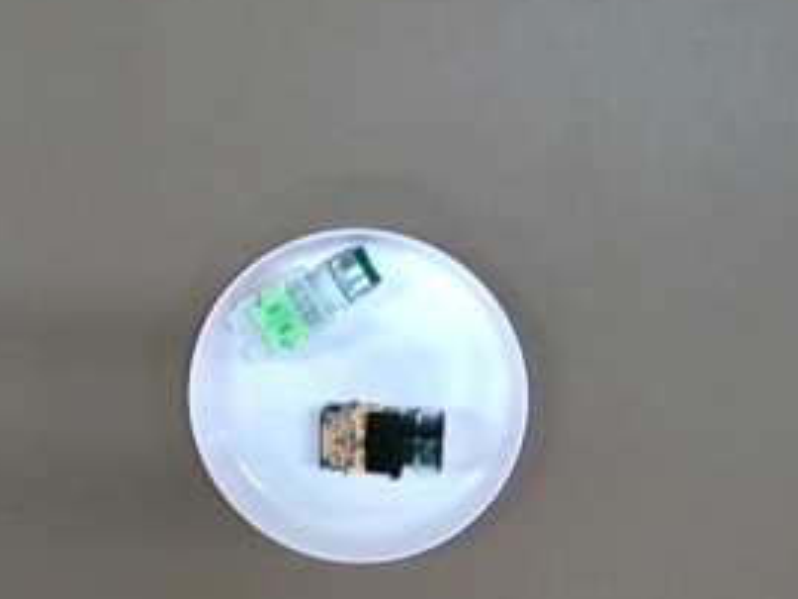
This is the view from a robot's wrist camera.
Question: Would the plate at (425, 342) make it through a 300 millimeters-wide passage? Return a boolean.
Answer: True

Question: How far away does the plate at (425, 342) sit from the point where this was shot? [mm] Digits only.
Answer: 631

